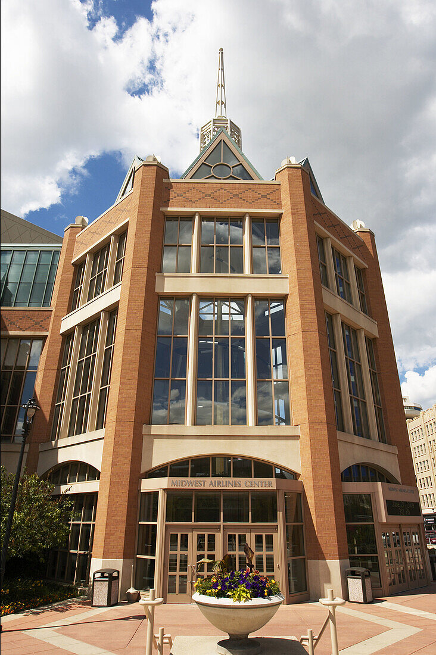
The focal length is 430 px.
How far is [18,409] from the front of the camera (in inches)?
1017

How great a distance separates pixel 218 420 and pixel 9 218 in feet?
52.2

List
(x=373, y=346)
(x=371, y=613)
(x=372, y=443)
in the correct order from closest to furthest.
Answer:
(x=371, y=613) → (x=372, y=443) → (x=373, y=346)

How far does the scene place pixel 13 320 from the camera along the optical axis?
27516mm

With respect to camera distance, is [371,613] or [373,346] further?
[373,346]

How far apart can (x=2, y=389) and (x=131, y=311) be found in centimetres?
1119

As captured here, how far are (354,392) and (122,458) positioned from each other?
12.7 m

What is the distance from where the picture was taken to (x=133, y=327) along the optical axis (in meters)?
19.9

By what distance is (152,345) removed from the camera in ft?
66.0

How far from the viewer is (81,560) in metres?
18.8

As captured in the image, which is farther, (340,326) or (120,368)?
(340,326)

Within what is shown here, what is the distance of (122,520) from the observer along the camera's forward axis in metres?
16.8

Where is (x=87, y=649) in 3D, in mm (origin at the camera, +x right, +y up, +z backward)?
(-2982, -7375, -9898)

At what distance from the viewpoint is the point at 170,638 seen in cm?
938

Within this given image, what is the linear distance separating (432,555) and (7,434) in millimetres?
24421

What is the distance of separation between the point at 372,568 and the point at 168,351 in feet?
41.7

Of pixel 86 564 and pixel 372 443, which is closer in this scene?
pixel 86 564

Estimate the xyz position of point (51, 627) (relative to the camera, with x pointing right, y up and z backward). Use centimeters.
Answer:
(-468, -844, -1216)

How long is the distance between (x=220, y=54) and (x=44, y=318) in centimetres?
2720

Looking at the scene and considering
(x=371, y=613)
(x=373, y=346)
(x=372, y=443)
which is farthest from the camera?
(x=373, y=346)

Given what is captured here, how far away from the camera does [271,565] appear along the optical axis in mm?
16047

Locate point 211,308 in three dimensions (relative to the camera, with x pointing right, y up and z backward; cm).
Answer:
(-31, 95, -2131)

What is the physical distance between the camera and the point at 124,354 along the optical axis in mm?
19359
